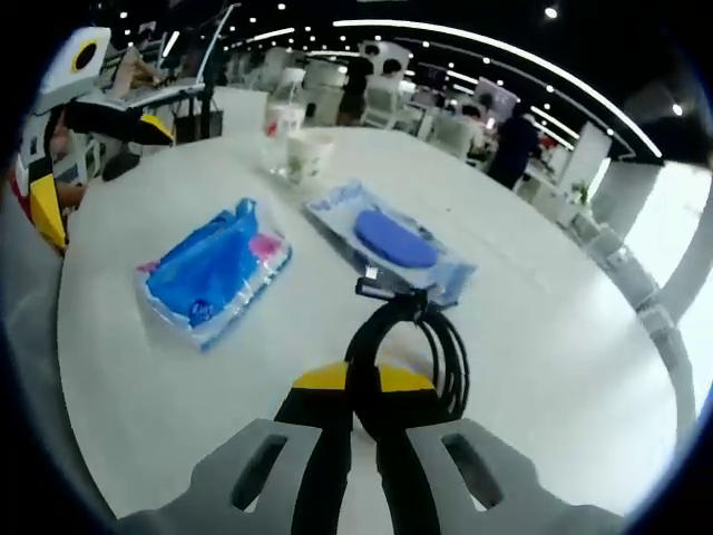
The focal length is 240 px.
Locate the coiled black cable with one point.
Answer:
[408, 334]

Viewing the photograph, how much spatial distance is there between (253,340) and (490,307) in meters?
0.248

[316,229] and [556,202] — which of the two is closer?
[316,229]

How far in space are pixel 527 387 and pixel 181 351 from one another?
0.307 meters

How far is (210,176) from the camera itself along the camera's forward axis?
30.4 cm

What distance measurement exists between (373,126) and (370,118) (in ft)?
0.364

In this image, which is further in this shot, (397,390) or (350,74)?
(350,74)

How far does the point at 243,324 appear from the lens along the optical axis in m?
0.158

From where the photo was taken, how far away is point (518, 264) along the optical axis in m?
0.343

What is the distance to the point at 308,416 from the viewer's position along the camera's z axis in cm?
6.5

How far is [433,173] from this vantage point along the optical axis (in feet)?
1.893

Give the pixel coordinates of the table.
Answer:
(579,369)

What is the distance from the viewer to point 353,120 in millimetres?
2941

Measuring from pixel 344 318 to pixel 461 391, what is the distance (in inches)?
4.34

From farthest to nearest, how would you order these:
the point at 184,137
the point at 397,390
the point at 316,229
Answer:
the point at 184,137, the point at 316,229, the point at 397,390

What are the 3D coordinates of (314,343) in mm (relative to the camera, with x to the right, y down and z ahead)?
(-35, 60, 165)

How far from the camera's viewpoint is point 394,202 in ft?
1.223

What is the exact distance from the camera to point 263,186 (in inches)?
12.29

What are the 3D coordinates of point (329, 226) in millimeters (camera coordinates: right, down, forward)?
(-36, -39, 256)
